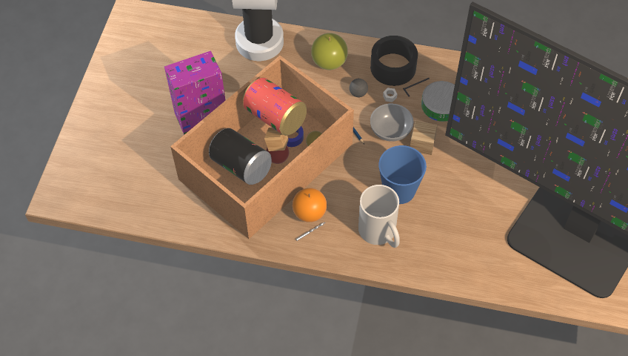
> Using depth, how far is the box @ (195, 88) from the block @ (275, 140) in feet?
0.6 ft
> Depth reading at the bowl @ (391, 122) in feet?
6.6 ft
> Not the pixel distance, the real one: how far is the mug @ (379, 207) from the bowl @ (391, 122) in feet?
0.7 ft
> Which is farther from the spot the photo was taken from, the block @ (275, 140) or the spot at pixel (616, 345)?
the spot at pixel (616, 345)
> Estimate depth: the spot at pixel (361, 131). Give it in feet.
6.6 ft
